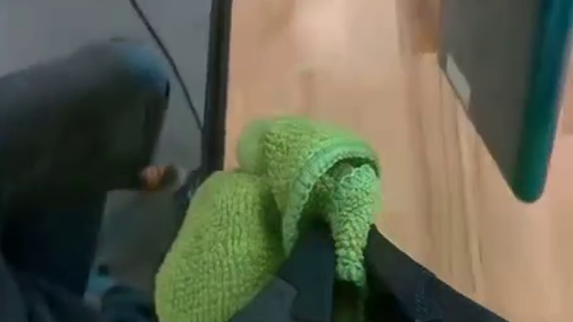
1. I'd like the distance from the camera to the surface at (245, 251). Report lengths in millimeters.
Maybe 98 mm.
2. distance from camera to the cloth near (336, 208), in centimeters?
I'd estimate 9.5 cm.
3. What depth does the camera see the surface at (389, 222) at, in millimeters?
Approximately 316 mm.
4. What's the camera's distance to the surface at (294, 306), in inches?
The surface at (294, 306) sits about 2.5 in away.
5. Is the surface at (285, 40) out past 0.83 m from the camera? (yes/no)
no
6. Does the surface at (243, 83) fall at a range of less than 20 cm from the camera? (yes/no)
no
